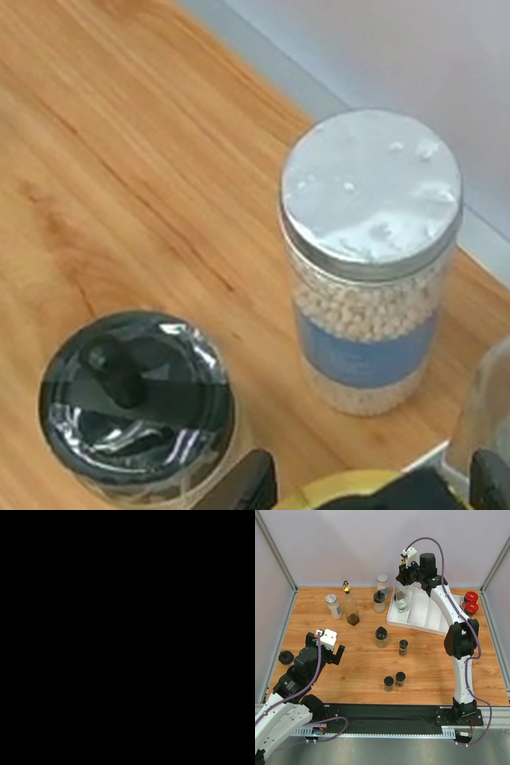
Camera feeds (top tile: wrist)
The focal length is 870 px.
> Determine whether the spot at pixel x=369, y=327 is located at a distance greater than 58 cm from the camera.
No
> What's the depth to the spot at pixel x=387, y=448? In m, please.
0.380 m from the camera.
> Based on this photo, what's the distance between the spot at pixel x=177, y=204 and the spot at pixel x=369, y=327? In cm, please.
Roughly 17.7 cm.
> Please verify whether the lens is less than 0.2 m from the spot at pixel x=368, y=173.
No
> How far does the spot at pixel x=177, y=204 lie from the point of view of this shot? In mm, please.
450 mm.
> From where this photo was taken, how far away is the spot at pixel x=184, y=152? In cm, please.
Approximately 46.4 cm.
